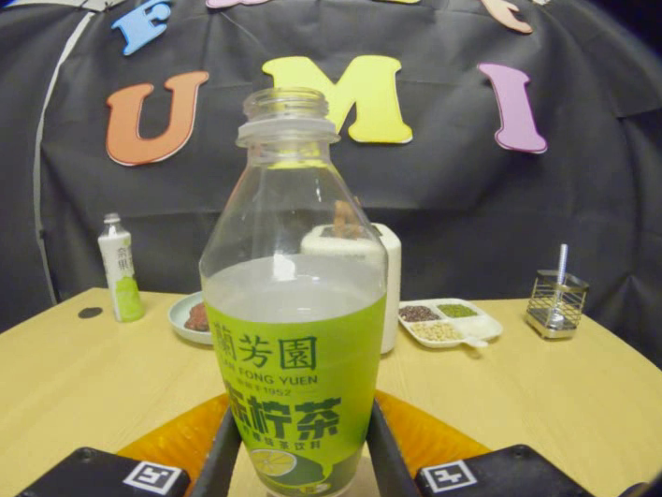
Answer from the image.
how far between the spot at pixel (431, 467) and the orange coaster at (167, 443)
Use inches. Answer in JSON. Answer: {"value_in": 3.6}
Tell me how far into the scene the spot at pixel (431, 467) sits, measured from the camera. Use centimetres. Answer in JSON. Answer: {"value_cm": 6.0}
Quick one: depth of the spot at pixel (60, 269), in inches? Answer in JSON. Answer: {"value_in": 24.6}
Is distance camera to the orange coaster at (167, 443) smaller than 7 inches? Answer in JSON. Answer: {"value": true}
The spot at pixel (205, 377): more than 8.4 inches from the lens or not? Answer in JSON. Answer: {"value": true}
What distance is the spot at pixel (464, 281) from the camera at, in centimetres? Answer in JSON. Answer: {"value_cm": 64.4}
